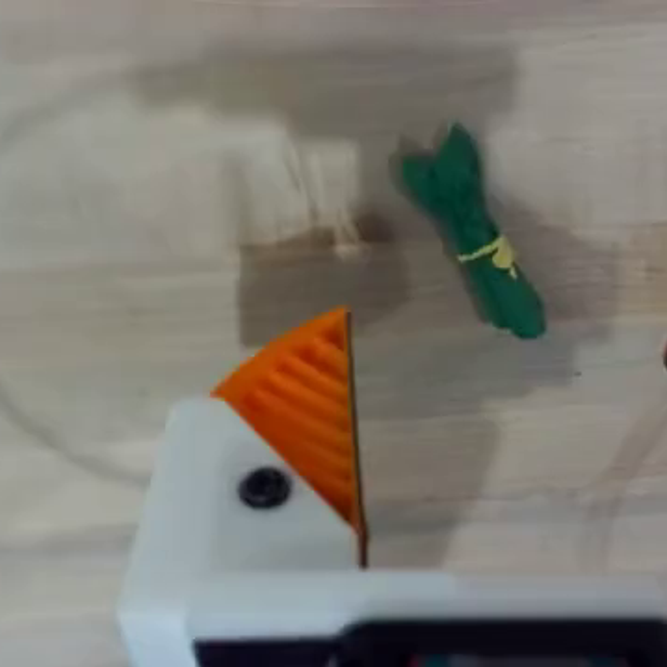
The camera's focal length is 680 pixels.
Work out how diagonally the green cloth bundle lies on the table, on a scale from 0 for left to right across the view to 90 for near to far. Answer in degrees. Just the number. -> 58
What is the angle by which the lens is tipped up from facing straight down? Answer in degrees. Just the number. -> 6
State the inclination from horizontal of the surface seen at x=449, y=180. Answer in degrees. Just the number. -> 7
